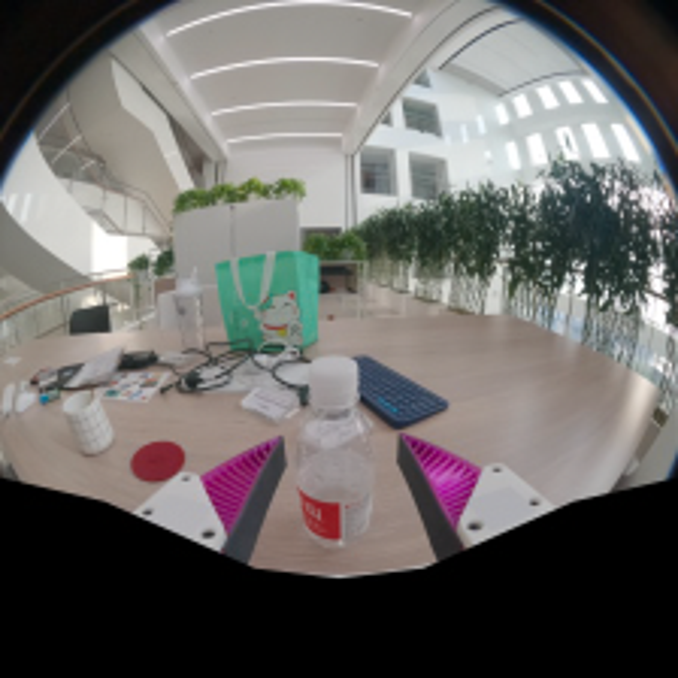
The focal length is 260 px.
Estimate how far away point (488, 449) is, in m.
0.298
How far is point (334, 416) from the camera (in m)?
0.149
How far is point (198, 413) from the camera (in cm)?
39.2
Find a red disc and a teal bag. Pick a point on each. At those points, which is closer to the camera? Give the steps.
Red disc: pixel (155, 461), depth ≈ 25.9 cm
Teal bag: pixel (270, 295), depth ≈ 62.6 cm
Comparison: 25.9 < 62.6
Closer to the camera: red disc
